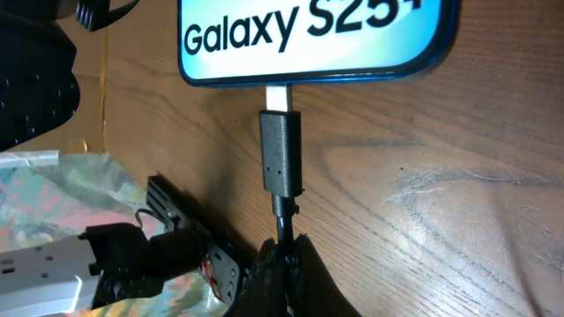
What distance is the phone seen at (x=318, y=35) from the camera at? 6.2 cm
Distance from camera: which is greater, point (x=493, y=292) or the plug seen at (x=281, y=163)? point (x=493, y=292)
Is it point (x=141, y=180) or point (x=95, y=302) that's closer to the camera? point (x=95, y=302)
Say which is more distant from the camera: point (x=236, y=258) or point (x=523, y=70). point (x=236, y=258)
Estimate the distance from the camera to point (x=209, y=171). 42.8 cm
How much distance separates the camera from point (x=399, y=257)? 23.5 cm
